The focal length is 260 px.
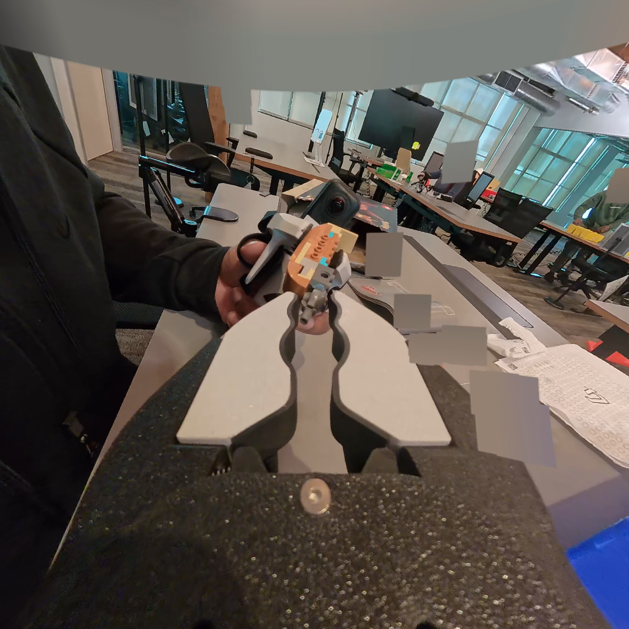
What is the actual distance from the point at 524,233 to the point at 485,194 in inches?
114.25

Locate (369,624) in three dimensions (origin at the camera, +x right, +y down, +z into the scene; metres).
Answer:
(0.008, 0.043, 0.037)

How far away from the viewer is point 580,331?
2.970m

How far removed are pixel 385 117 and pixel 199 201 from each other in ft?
13.350

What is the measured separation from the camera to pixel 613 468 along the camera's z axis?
30.6cm

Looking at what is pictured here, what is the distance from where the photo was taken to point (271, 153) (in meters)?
2.033

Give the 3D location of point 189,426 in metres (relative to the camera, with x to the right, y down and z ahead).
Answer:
(-0.031, 0.028, 0.065)

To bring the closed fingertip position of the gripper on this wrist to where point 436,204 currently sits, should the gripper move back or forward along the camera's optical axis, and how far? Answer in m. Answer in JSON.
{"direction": "forward", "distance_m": 2.593}

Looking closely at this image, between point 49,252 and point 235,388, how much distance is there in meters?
0.188

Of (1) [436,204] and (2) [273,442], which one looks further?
(1) [436,204]

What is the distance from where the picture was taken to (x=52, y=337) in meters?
0.163

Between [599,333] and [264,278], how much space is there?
444.7 centimetres

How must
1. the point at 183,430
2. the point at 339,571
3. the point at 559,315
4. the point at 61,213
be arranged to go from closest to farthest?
the point at 339,571
the point at 183,430
the point at 61,213
the point at 559,315

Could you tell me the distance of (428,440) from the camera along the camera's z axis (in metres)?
0.064

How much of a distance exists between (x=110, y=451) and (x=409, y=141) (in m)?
4.093

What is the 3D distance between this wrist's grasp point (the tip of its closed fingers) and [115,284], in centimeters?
28.2

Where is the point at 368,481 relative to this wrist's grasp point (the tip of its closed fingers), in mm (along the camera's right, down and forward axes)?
(11, 42, -92)

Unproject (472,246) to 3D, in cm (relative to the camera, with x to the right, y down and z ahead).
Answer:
(152.4, -65.8, 254.3)

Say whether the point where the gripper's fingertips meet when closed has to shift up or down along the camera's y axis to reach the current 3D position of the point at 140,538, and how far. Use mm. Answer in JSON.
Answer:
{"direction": "down", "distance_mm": 47}

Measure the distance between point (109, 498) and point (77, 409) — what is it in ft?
0.591

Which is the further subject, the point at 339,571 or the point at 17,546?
the point at 17,546

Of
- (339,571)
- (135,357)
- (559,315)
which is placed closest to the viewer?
(339,571)

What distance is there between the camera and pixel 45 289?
162 millimetres

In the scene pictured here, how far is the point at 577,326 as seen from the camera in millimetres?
3076

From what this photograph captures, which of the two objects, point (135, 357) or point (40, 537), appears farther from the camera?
point (135, 357)

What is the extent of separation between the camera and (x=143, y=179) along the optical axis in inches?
21.38

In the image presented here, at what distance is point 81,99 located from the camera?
8.573ft
